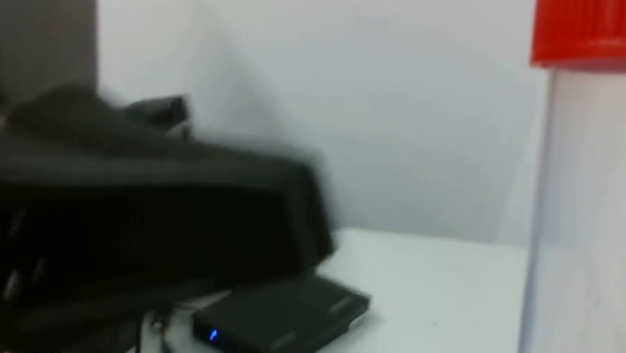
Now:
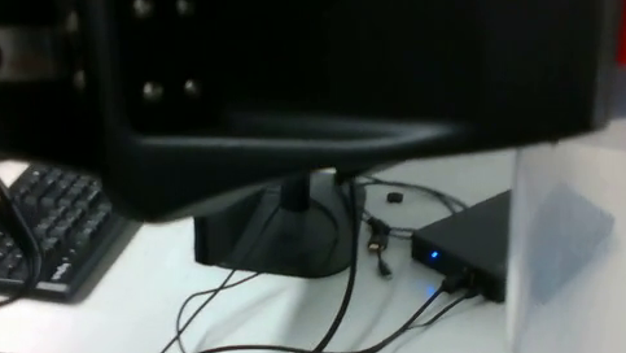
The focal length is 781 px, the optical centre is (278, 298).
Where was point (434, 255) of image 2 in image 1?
[214, 334]
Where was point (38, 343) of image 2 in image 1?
out of view
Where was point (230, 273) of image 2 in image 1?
out of view
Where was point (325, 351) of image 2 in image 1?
out of view
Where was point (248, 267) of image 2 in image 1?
[31, 352]
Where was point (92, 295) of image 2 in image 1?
out of view
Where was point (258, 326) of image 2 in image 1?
out of view
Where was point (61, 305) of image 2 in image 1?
out of view
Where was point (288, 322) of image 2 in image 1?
out of view
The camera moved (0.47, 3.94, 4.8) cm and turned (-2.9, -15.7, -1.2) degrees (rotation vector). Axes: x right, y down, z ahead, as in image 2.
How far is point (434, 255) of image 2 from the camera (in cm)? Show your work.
Match in image 1: (214, 334)
Lens distortion: small
With the camera's turn undone = (214, 334) rotated by (2.9, 15.7, 1.2) degrees = (430, 295)
Shift in y = 295 − 255 = 40 px
Pixels from centre = 295 − 298 = -3 px
Depth = (focal length × move down − pixels from centre × move ahead) ÷ shift = (781 × 3.94 − (-3) × 4.8) ÷ 40 = (3077.14 − (-14.4)) ÷ 40 = 3091.54 ÷ 40 = 77.3 cm
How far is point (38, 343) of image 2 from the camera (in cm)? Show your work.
Match in image 1: out of view, so can't triangulate
Depth ≈ 70.1 cm
